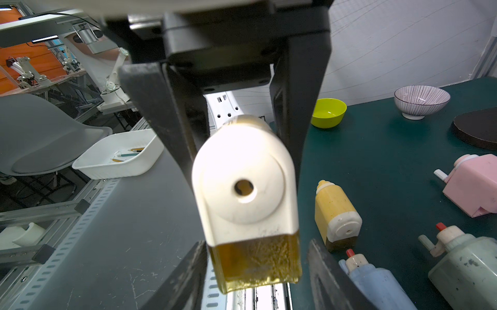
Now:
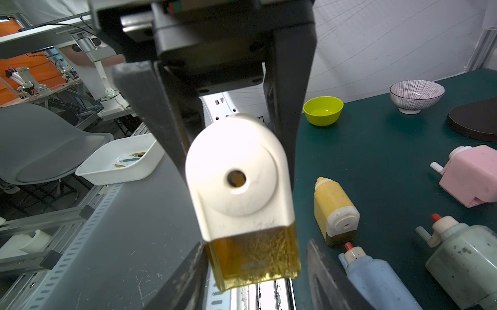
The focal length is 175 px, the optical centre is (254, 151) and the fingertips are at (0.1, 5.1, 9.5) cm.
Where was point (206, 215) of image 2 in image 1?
[212, 222]
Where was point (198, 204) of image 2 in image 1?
[203, 210]
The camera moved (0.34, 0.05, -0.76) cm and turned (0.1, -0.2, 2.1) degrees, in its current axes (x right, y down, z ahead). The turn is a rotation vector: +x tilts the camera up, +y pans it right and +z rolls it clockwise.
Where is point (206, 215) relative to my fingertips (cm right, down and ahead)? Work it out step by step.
Match in image 1: (212, 222)
Lens distortion: small
Without the rotation = (212, 222) rotated by (-0.1, 0.2, -2.1) degrees = (215, 224)
Parallax in x = 215 - 206 = 9 px, too small to triangulate
Depth by eye ≈ 7.9 cm
Right of the camera = (x - centre x) · depth / focal length = (206 - 254) · 7.9 / 175 = -2.2 cm
Down from the camera = (y - centre y) · depth / focal length = (215 - 151) · 7.9 / 175 = 2.9 cm
Offset = (right, down, depth) - fingertips = (-2.2, 2.9, 7.9) - (0.1, 5.1, 9.5) = (-2.3, -2.2, -1.6) cm
Between the fingers? no
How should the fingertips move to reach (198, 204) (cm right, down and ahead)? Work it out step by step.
Match in image 1: (203, 210)
Lens distortion: small
Without the rotation = (203, 210) rotated by (-0.1, 0.2, -2.1) degrees = (206, 212)
Parallax in x = 206 - 198 = 8 px, too small to triangulate
Depth by eye ≈ 7.8 cm
Right of the camera ≈ -2.6 cm
Down from the camera ≈ 2.2 cm
Offset = (right, down, depth) - fingertips = (-2.6, 2.2, 7.8) - (0.1, 5.1, 9.5) = (-2.7, -2.9, -1.7) cm
Between the fingers? no
